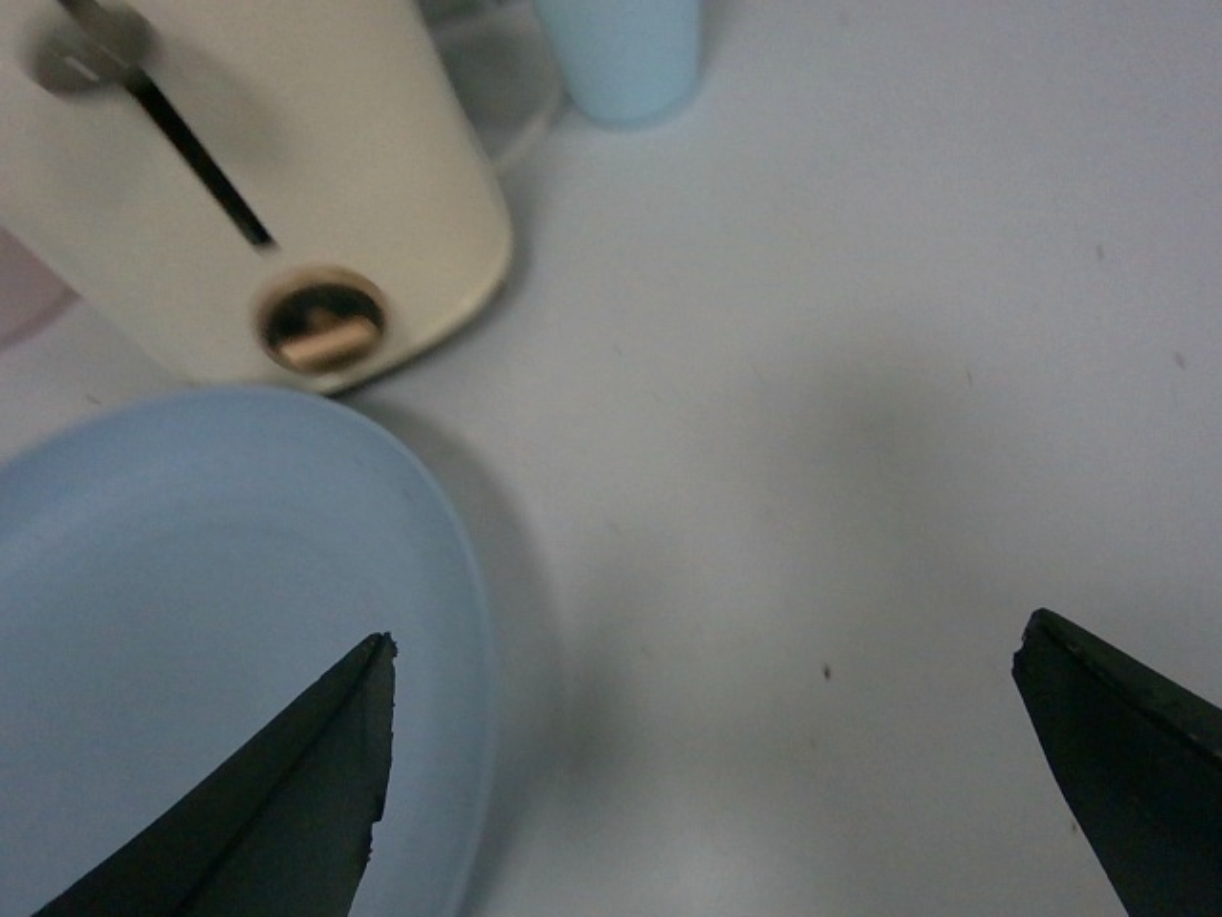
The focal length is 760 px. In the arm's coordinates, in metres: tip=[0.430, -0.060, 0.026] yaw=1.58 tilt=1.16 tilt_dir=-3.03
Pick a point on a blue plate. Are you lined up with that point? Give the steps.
Blue plate: at (210, 543)
Spot straight below the gripper: (731, 804)
Error right in the picture ≈ -0.158 m
Error up in the picture ≈ 0.079 m
Picture right, in the arm's axes = (cos(yaw), sin(yaw)) = (cos(1.58), sin(1.58)) = (-0.009, 1.000)
Picture up, in the arm's axes = (-sin(yaw), cos(yaw)) = (-1.000, -0.009)
Move = error right · picture right + error up · picture up = -0.158 · (-0.009, 1.000) + 0.079 · (-1.000, -0.009) = (-0.078, -0.159) m
Target = tip + move = (0.430, -0.060) + (-0.078, -0.159) = (0.352, -0.219) m
Length of the move = √((-0.078)² + (-0.159)²) = 0.177 m
Lined up (within 0.02 m)? 0.177 ≥ 0.02, so no
